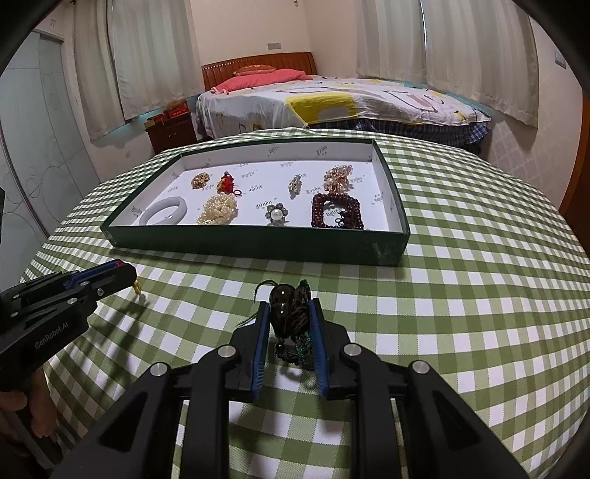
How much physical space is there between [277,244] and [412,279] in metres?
0.11

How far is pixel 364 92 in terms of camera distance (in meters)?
0.66

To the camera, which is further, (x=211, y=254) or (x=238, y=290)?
(x=211, y=254)

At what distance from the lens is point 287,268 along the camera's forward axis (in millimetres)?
177

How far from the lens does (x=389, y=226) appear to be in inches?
7.55

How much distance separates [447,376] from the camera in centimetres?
9.7

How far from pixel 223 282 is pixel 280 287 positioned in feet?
0.22

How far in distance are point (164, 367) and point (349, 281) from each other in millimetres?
133

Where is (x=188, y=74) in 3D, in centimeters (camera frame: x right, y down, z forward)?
(-101.4, -181.8, 159.8)

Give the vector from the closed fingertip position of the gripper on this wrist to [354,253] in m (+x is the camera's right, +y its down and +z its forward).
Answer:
(0.048, -0.036, 0.032)

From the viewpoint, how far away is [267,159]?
33.1 cm

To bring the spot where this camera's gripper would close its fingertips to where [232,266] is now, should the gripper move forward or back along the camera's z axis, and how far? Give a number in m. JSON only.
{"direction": "forward", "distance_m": 0.056}

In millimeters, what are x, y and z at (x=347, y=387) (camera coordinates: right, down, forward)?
(19, 43, 60)

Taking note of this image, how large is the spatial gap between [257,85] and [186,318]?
2.16 m

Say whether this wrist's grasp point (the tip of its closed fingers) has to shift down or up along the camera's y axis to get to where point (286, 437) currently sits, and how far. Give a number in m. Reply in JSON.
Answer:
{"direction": "down", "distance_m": 0.063}

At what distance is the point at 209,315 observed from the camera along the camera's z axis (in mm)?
153

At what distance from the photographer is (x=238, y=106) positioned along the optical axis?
0.80 metres

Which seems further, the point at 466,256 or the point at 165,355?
the point at 466,256

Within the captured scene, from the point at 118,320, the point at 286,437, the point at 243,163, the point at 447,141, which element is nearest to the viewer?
the point at 286,437

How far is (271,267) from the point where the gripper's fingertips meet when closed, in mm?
58

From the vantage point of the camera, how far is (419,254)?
16.9 centimetres

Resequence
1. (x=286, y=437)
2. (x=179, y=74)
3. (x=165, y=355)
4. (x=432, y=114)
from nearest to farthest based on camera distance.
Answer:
(x=286, y=437) → (x=165, y=355) → (x=432, y=114) → (x=179, y=74)

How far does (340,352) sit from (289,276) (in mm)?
101

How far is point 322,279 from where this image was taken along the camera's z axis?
16.5 cm

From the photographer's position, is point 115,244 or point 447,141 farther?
point 447,141

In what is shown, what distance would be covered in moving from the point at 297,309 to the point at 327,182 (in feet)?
0.59

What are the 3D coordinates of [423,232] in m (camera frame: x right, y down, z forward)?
(0.130, -0.019, 0.187)
